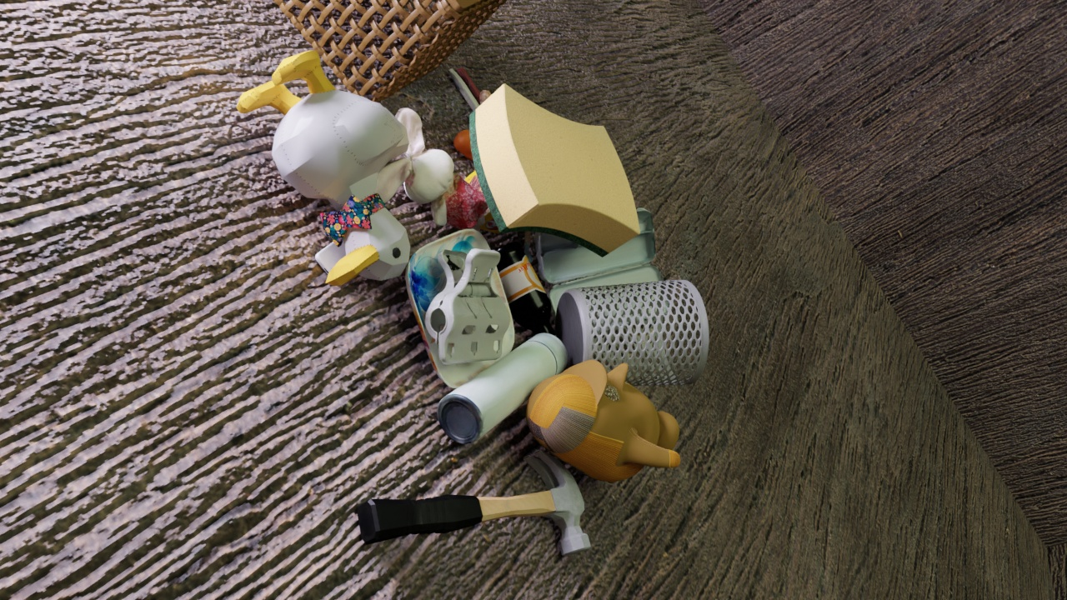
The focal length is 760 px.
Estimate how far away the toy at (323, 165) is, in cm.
90.6
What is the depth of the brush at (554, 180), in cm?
109.7
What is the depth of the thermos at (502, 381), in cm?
99.4
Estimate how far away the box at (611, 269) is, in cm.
121.9
